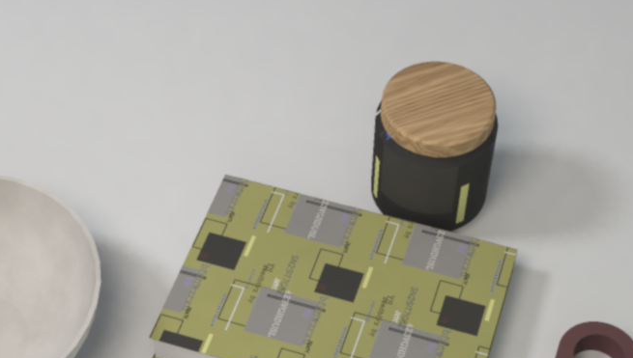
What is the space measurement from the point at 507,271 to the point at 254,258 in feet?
0.54

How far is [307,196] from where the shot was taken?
923mm

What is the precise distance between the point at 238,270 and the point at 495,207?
19.2 cm

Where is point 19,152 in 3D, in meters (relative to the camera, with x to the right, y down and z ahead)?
(-0.214, -0.019, 0.978)

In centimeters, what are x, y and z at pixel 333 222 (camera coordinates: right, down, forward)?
(1.2, 2.9, 90.9)

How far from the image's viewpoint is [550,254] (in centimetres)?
92.7

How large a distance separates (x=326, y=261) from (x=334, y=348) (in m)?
0.07

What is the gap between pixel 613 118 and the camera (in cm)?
100.6

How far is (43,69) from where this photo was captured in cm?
103.1

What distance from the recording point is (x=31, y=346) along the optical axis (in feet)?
2.85

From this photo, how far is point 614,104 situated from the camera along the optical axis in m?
1.01

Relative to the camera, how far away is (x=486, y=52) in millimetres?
1047

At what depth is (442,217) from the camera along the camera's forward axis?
3.004 feet

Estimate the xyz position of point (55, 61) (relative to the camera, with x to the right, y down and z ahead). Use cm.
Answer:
(-19.9, -9.0, 103.6)

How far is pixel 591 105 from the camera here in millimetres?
1013
